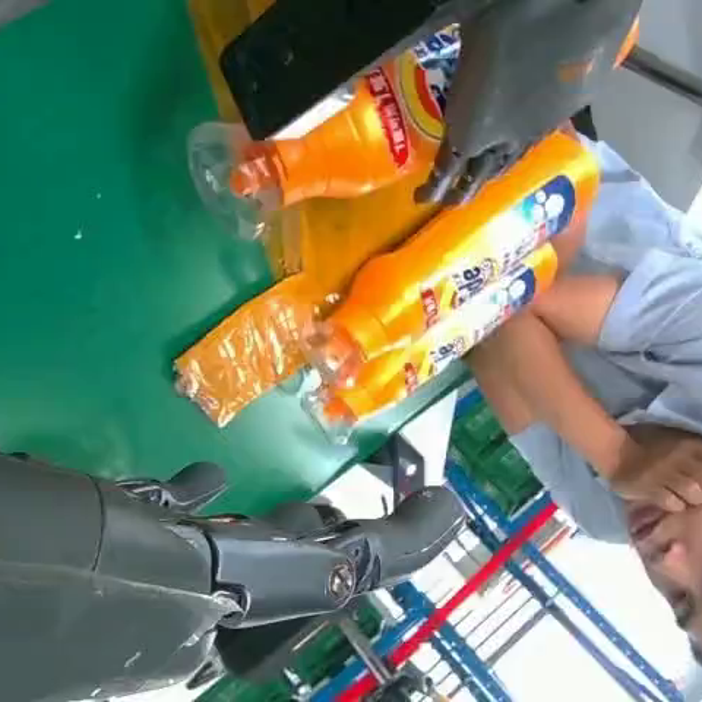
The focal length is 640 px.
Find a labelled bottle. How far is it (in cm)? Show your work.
Pixel: (388, 379)
Endpoints: (321, 421), (557, 267)
Size in pixels = √((557 − 321)² + (421 − 267)²) = 282 px
Actual size ≈ 27.3 cm
Distance from the camera = focal length × actual size / size in pixels = 640 × 27.3 / 282 = 62.0 cm
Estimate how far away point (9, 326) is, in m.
0.358
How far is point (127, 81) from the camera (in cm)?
30.3
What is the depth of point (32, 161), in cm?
30.0
